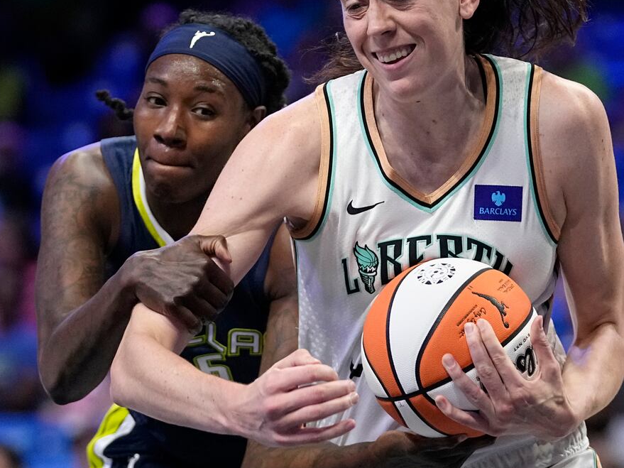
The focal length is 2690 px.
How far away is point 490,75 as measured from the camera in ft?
17.0

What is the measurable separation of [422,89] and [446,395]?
25.4 inches

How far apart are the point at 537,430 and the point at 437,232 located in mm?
512

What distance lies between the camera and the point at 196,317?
470 cm

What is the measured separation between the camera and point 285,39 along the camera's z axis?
1926 centimetres

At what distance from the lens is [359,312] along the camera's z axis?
5.08 m

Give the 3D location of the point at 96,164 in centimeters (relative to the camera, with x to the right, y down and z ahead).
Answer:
(-48, -15, 598)

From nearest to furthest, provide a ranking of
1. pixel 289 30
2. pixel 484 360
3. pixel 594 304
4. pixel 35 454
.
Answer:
pixel 484 360, pixel 594 304, pixel 35 454, pixel 289 30

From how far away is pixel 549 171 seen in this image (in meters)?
4.95

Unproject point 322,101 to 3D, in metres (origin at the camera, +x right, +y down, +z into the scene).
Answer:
(0.02, -0.25, 5.15)

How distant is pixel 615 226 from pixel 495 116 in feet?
1.06

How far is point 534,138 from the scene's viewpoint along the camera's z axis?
196 inches

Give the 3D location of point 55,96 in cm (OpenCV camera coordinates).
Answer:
(-193, -103, 2027)

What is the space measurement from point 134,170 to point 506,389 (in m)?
1.72

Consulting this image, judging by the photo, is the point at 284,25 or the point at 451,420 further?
the point at 284,25

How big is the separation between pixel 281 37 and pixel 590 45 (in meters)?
2.24

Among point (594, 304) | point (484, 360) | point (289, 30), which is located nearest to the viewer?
point (484, 360)

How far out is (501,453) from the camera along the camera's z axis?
5.08 metres

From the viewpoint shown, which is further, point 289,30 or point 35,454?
point 289,30

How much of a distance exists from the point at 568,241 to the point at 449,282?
0.51m

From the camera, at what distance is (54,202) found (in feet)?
19.4

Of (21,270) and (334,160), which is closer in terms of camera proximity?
(334,160)

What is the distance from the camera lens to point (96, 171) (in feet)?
19.5
